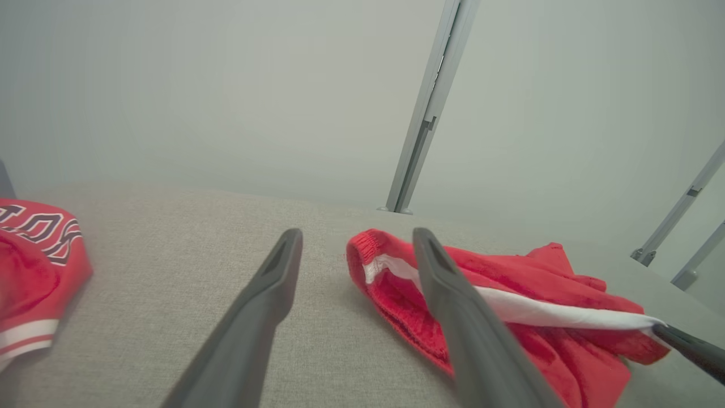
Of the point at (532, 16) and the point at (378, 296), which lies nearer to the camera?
point at (378, 296)

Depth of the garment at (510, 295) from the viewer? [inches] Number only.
9.0

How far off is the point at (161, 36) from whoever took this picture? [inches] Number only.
20.5

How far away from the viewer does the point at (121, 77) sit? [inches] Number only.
21.4

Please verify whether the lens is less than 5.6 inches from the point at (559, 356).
Nope.

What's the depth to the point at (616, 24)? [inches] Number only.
24.4

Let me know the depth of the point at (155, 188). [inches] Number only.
14.8

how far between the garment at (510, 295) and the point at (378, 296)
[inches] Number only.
4.3

